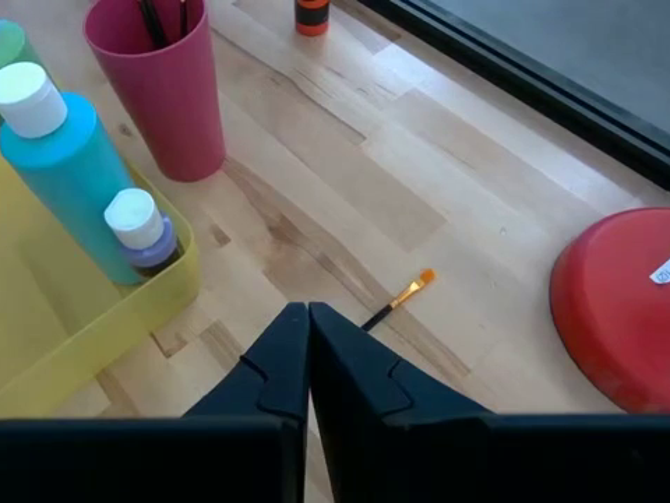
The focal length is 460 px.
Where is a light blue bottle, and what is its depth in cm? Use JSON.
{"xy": [56, 146], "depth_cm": 21.0}
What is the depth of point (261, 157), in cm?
37.8
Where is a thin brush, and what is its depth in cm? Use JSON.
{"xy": [429, 274], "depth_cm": 31.5}
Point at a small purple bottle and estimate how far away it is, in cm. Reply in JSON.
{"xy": [143, 229], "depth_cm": 23.2}
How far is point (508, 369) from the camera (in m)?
0.28
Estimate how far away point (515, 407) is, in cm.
27.0
